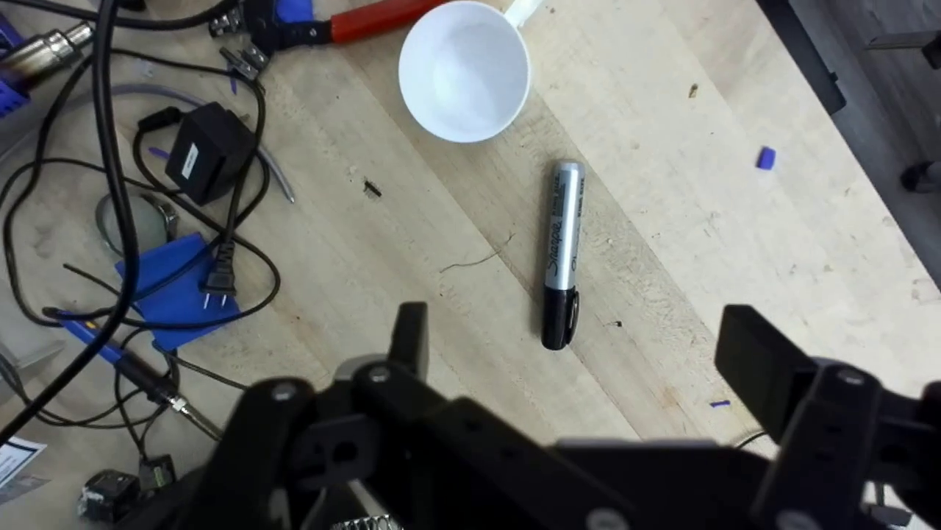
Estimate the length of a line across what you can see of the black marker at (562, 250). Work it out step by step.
True span ≈ 13.8 cm
Edges: (558, 350), (566, 161)
Apparent span = √((566 − 558)² + (350 − 161)²) = 189 px
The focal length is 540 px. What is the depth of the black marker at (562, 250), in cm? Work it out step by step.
Depth = focal length × true span / apparent span = 540 × 13.8 / 189 = 39.4 cm
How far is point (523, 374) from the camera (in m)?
0.435
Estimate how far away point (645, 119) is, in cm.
36.1
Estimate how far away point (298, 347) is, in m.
0.464
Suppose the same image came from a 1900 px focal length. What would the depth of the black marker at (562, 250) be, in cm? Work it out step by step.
Depth = focal length × true span / apparent span = 1900 × 13.8 / 189 = 138.7 cm
